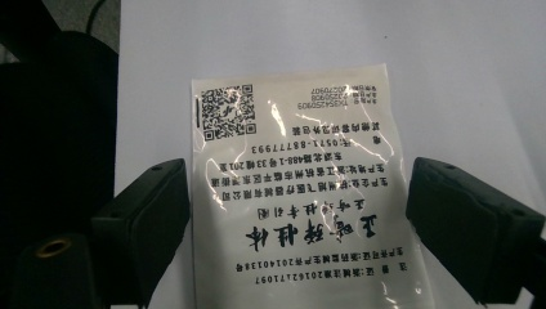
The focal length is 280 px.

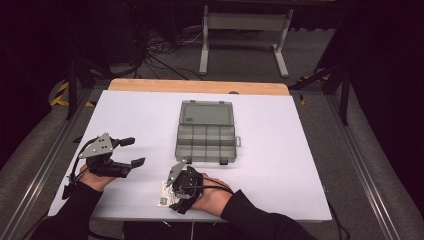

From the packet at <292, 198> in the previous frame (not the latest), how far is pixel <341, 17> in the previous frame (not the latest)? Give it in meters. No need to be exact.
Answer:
approximately 0.08 m
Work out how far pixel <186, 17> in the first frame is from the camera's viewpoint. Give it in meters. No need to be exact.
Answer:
approximately 0.12 m
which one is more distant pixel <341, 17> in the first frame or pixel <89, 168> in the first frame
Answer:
pixel <89, 168> in the first frame
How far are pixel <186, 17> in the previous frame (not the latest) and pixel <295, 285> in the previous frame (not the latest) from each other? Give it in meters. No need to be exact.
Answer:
approximately 0.12 m
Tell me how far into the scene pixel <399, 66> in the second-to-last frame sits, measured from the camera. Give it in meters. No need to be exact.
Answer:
approximately 0.12 m
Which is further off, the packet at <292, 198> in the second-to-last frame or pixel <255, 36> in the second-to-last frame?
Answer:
pixel <255, 36> in the second-to-last frame
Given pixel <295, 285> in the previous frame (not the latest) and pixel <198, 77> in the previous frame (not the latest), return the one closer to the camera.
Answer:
pixel <295, 285> in the previous frame (not the latest)
